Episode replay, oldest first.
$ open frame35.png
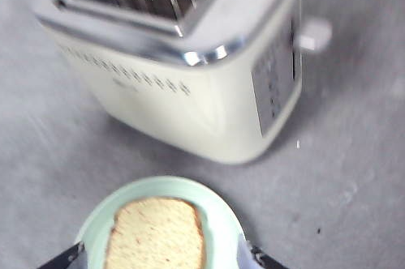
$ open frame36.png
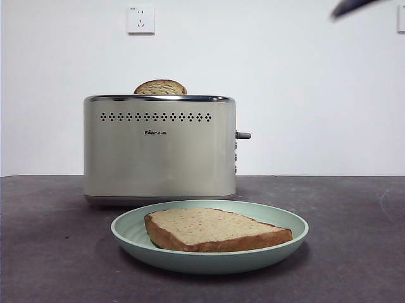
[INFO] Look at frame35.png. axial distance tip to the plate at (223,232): 22.7 cm.
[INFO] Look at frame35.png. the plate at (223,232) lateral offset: Right: 6.3 cm.
